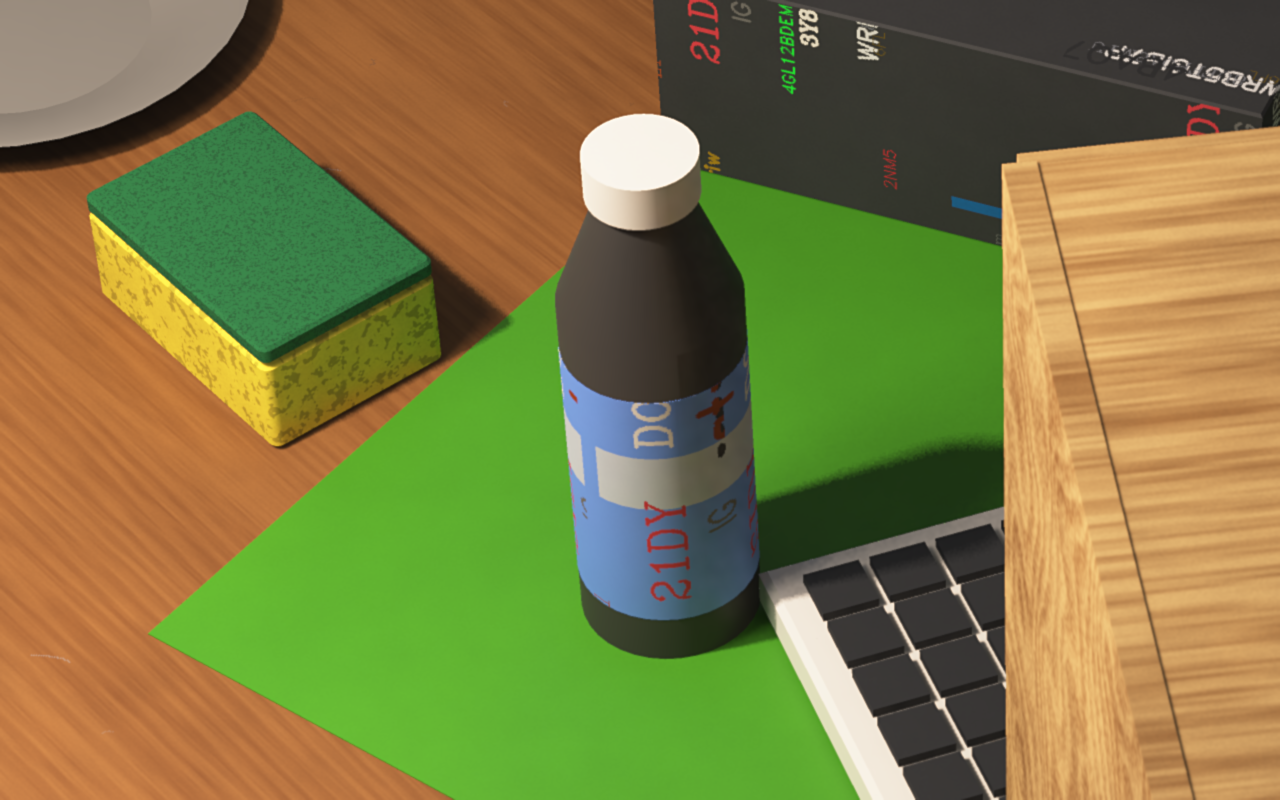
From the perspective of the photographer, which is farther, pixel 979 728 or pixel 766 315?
pixel 766 315

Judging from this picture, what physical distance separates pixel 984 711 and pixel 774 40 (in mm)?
241

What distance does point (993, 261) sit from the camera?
56.94 inches

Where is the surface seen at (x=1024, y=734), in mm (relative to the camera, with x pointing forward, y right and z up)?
(1156, 90, -78)

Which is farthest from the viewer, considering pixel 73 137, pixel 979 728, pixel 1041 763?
pixel 73 137

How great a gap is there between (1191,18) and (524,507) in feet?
0.774

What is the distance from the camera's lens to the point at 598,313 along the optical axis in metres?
1.260

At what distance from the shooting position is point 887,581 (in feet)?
4.354

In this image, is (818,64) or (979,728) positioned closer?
(979,728)

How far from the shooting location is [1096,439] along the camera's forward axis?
3.318 ft

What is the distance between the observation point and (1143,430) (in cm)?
101.3

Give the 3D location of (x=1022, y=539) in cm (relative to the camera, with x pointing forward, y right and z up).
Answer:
(111.6, 8.6, -3.1)

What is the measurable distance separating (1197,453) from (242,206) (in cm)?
47.9

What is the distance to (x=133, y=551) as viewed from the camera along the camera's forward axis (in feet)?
4.517

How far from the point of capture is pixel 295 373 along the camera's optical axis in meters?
1.390

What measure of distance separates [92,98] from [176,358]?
119 millimetres

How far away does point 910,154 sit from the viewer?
4.731 feet
